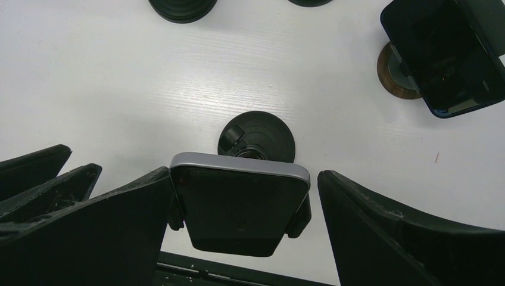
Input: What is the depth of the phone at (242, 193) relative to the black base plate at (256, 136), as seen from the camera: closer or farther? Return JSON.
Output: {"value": "closer"}
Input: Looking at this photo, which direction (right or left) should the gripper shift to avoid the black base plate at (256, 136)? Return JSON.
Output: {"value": "left"}
